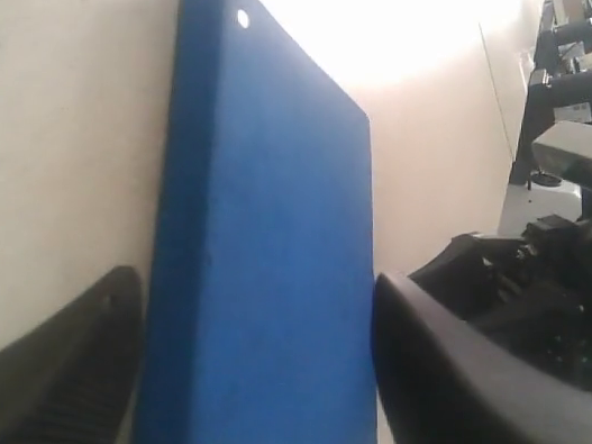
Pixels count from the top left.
Question: In this picture, how far from the camera is the point at <142, 105>?
Answer: roughly 0.186 m

Question: Do you have the blue binder in sight?
Answer: yes

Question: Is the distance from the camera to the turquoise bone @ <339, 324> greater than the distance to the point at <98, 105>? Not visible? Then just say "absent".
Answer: absent

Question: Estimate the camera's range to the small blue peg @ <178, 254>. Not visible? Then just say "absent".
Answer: absent

Question: Please report the distance between the lens and the point at <466, 101>.
Answer: roughly 0.605 m

